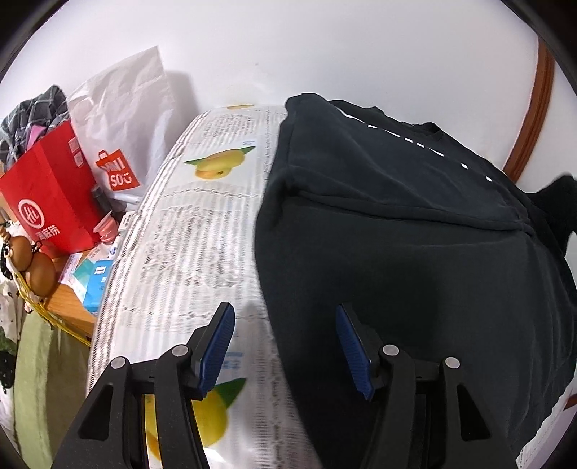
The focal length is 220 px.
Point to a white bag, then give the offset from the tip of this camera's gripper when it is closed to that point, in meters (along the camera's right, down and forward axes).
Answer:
(122, 119), offset (-0.277, -0.254, 0.115)

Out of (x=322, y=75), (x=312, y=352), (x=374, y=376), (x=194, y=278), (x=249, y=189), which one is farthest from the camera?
(x=322, y=75)

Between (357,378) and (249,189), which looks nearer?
(357,378)

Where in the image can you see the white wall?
(324,47)

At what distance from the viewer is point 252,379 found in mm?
105

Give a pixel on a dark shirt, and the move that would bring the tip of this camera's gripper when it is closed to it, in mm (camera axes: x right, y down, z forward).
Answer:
(414, 253), offset (108, -32, 32)

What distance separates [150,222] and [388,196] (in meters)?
0.229

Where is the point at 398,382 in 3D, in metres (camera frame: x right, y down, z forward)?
(0.037, 0.044, 0.056)

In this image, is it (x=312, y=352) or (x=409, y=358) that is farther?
(x=312, y=352)

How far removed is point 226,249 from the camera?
6.18 inches

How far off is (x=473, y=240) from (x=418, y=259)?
107 millimetres

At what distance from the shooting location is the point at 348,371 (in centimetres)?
10.8

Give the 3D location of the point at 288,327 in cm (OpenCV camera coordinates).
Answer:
(0.1, 4.6, 12.4)

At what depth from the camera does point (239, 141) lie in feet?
0.858

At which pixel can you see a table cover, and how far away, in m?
(202, 231), 0.166 m

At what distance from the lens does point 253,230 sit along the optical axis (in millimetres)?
166

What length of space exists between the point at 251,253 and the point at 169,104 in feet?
1.208

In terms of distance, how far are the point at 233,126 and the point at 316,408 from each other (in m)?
0.356

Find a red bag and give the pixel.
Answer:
(50, 201)

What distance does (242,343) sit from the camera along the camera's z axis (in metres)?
0.117

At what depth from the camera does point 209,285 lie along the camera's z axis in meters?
0.139

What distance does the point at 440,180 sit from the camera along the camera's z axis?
242 millimetres
